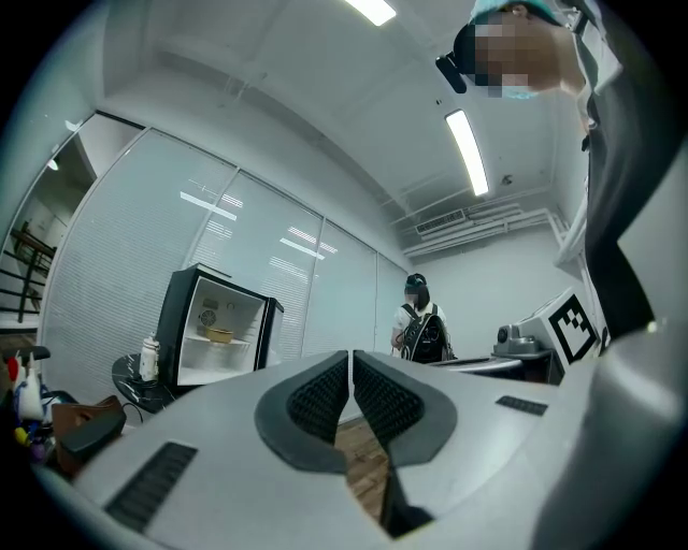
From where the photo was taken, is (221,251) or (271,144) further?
(271,144)

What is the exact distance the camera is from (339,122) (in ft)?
5.539

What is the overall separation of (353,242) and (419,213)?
1.787 metres

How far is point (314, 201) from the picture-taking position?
187.8 cm

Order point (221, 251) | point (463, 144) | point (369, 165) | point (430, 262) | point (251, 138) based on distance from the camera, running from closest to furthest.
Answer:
point (221, 251) → point (463, 144) → point (251, 138) → point (369, 165) → point (430, 262)

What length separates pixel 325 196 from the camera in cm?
203.0

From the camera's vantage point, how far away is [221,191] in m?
1.135

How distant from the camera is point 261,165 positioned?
4.738 feet

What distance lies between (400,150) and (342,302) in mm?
2297

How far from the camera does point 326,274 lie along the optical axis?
179.1 cm

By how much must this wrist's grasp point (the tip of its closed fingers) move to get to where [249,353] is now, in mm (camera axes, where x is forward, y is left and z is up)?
(602, 509, -367)

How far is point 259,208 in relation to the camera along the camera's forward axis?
1.391 m

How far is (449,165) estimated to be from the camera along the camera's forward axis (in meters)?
2.016

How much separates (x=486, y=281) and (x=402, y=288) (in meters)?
1.561

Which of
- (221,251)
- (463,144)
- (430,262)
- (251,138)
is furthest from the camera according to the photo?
(430,262)

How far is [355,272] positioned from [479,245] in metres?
2.584

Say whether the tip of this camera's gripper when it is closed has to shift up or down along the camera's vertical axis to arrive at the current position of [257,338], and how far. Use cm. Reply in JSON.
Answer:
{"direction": "down", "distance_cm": 28.6}

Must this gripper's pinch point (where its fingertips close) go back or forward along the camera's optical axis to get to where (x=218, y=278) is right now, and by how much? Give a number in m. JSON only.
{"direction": "forward", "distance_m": 0.460}

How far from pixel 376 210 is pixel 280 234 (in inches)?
80.19

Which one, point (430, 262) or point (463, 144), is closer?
point (463, 144)

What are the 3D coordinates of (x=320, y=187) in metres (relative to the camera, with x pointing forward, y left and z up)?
(2.009, 0.350, 1.147)

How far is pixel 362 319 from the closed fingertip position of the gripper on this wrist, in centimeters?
203.1

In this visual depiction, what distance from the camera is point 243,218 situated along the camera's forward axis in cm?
126.6

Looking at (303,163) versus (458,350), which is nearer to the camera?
(303,163)

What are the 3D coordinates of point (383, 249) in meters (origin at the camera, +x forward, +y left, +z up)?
(2.768, -0.631, 0.404)

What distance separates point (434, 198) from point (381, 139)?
148.4cm

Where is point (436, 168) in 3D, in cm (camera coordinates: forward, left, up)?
(210.5, -141.9, 166.0)
